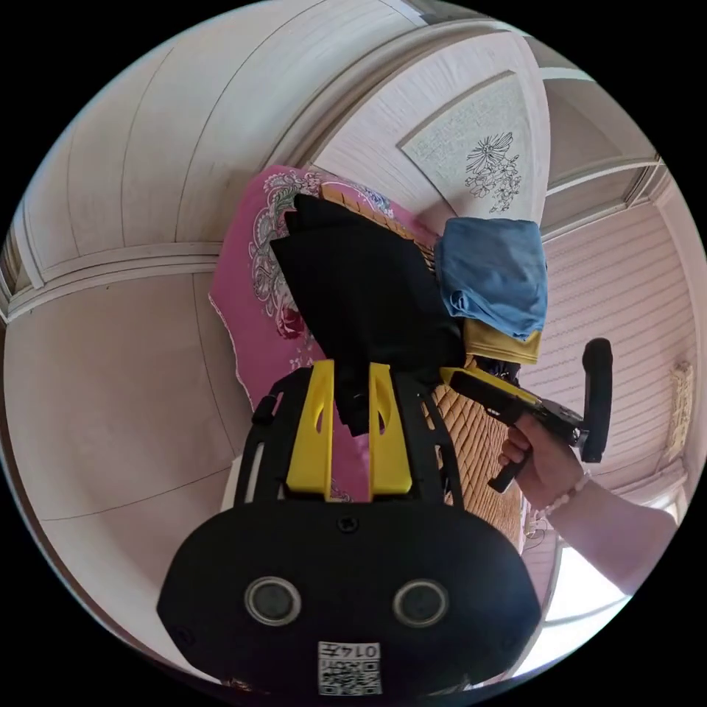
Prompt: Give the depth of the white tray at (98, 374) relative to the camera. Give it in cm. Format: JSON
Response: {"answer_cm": null}

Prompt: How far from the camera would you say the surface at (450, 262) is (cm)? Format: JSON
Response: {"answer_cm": 45.8}

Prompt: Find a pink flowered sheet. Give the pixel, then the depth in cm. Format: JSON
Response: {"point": [258, 294], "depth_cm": 33.5}

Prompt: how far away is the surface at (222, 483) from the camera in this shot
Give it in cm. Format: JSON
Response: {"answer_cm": 52.7}

